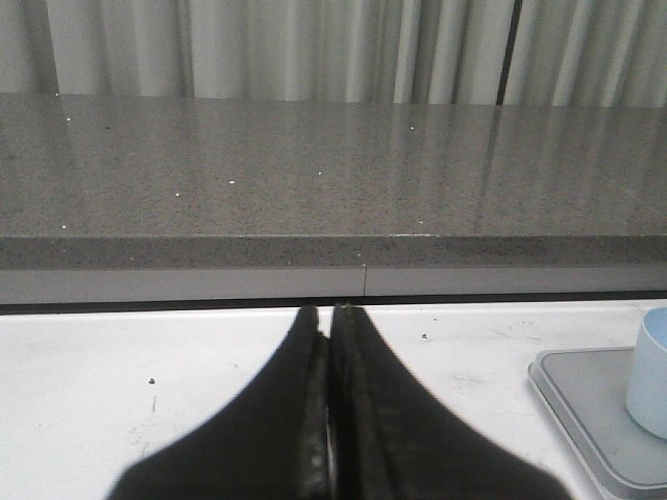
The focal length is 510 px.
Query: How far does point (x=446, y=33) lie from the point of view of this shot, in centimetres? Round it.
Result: 107
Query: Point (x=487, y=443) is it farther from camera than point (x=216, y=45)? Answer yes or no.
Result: no
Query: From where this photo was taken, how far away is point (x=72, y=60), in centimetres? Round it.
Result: 104
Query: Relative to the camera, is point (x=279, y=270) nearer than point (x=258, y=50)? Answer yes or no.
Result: yes
